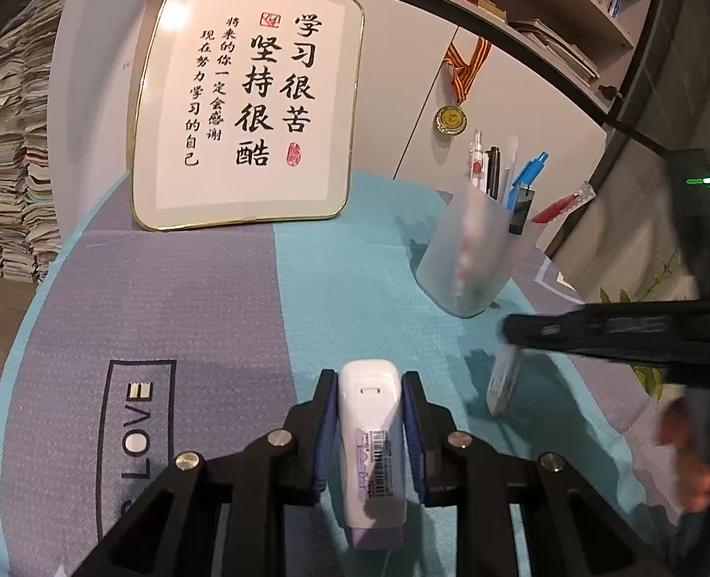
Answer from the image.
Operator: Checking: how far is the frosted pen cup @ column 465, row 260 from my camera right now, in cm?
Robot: 21 cm
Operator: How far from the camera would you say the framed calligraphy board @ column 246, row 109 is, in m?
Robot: 0.21 m
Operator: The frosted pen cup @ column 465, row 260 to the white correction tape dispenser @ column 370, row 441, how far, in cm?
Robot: 15 cm
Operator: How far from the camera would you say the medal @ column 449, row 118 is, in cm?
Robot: 52 cm
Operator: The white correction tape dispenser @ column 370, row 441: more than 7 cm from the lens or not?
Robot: yes
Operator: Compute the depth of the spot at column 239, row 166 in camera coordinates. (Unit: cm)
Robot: 22 cm
